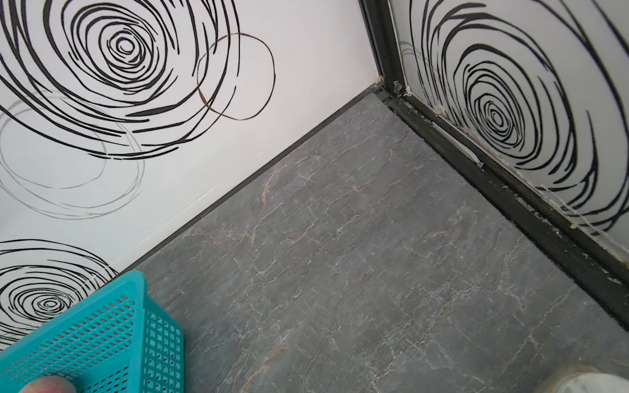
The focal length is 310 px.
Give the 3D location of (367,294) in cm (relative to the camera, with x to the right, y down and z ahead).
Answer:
(5.9, 10.3, 33.5)

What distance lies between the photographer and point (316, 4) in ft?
1.491

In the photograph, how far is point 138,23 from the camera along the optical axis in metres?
0.394

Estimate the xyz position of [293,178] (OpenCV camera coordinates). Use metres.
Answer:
(-0.034, -0.025, 0.486)

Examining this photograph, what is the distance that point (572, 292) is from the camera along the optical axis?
26.1 cm

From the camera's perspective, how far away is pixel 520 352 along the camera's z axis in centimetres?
25.4

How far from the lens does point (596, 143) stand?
0.857 feet

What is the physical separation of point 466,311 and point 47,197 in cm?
60.5

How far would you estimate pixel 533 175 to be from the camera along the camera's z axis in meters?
0.357

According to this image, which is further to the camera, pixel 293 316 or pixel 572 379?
pixel 293 316

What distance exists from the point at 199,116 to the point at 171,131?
50mm

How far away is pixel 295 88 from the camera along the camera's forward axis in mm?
513

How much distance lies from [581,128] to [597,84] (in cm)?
4.2

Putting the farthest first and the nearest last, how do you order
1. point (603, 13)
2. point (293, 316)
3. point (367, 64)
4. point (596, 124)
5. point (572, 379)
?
point (367, 64) → point (293, 316) → point (596, 124) → point (603, 13) → point (572, 379)

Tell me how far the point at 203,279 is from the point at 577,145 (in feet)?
1.526

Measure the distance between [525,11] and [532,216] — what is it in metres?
0.197

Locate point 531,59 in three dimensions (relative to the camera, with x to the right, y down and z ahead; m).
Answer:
(0.186, -0.108, 0.280)

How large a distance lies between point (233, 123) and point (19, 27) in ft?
0.872

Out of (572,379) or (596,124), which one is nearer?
(572,379)

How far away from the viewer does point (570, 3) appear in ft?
0.737

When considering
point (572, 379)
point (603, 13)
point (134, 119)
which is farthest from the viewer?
point (134, 119)

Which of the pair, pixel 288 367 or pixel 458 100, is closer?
pixel 288 367

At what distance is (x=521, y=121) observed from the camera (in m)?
0.329
